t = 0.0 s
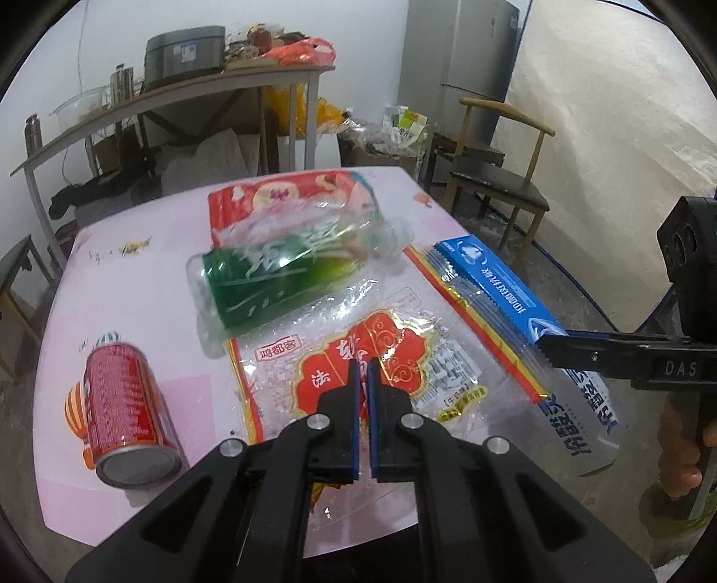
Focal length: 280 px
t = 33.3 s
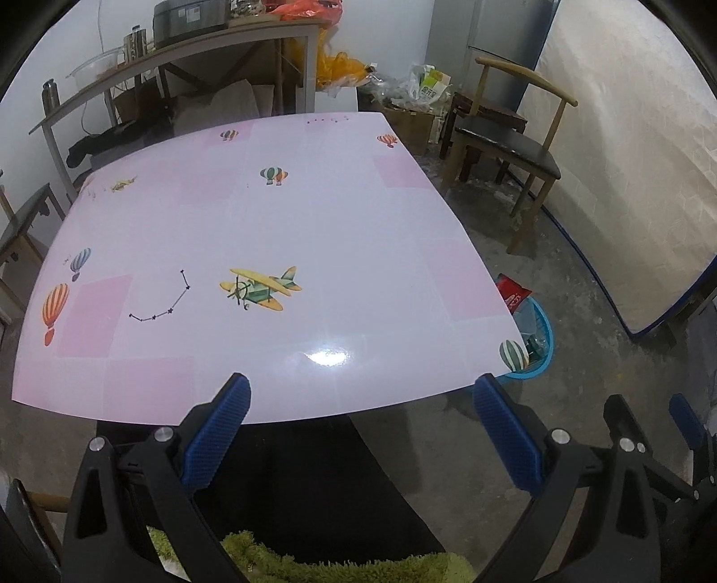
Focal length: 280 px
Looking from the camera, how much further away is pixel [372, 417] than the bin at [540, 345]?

0.115 m

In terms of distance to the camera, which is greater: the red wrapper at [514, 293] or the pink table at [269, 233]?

The red wrapper

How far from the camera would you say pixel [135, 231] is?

0.249 m

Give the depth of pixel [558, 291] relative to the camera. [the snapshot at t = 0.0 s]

1.081 m

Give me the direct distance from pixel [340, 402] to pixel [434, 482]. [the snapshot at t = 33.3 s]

0.525 m

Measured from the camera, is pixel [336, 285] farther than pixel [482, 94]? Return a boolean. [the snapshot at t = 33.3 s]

False

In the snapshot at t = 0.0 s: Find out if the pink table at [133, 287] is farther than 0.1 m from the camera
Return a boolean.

True

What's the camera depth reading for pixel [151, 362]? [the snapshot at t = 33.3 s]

0.168 m

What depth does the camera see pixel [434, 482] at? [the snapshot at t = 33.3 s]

0.520 m

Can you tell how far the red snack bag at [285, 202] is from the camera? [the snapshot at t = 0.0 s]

0.233 m

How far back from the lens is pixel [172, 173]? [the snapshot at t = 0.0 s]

0.845 m

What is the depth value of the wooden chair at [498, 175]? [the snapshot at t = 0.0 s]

0.897 m

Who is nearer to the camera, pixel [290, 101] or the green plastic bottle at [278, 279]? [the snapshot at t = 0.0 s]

The green plastic bottle at [278, 279]

